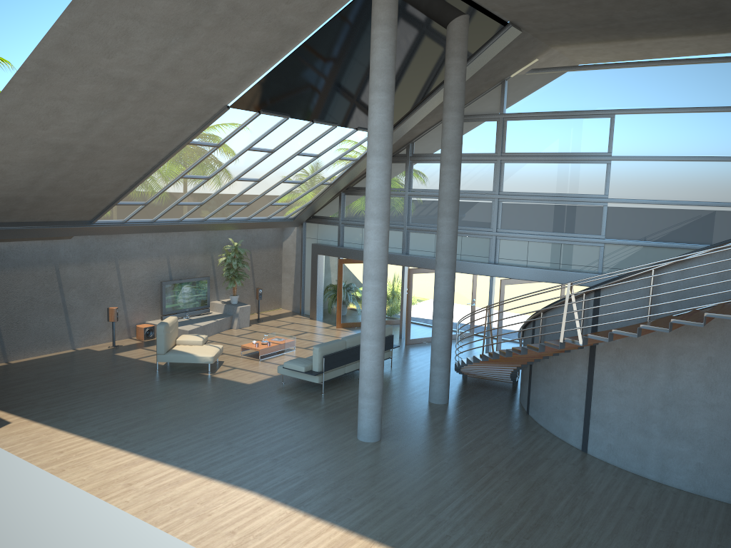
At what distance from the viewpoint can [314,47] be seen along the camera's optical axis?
10.1 metres

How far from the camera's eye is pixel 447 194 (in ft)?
37.0

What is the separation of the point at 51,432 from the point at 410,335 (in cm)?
888

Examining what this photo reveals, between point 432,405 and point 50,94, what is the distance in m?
8.00

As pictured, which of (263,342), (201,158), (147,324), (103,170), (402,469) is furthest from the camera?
(147,324)

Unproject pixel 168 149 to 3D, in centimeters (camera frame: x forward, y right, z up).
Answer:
(1165, -362, 229)

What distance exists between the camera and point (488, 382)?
43.3ft

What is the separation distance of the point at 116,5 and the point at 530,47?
348 inches

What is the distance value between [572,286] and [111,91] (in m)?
7.06

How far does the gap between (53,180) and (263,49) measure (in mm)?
4552

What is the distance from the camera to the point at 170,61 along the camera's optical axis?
9057mm

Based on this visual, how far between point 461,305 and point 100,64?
11.1 meters

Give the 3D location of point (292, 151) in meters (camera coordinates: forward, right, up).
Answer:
(13.83, -1.60, 2.68)

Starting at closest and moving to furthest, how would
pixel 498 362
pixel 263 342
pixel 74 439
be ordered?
1. pixel 74 439
2. pixel 498 362
3. pixel 263 342

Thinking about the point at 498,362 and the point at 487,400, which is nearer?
the point at 498,362

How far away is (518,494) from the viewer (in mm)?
8308

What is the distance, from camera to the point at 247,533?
7.14 meters

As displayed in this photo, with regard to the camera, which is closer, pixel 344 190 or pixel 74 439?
pixel 74 439

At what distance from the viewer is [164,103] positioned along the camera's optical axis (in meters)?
10.1

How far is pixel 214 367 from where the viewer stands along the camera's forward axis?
13.6 meters

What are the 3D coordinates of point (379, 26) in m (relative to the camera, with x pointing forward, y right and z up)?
(9.06, 0.20, 3.55)

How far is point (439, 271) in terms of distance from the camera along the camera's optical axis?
11.5 meters

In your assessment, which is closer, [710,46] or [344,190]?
[710,46]
